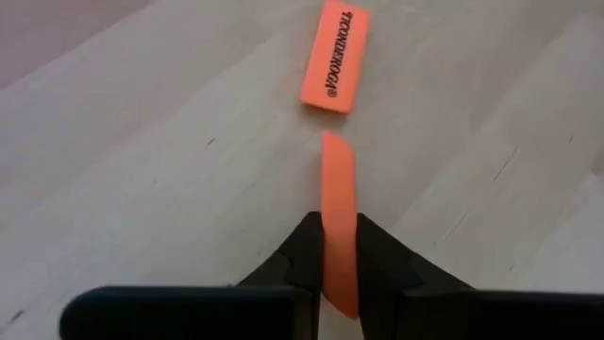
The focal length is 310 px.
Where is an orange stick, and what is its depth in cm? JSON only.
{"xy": [338, 197], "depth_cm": 9.8}
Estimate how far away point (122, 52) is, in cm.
11.6
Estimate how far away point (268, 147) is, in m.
0.111
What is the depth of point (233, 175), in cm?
10.7
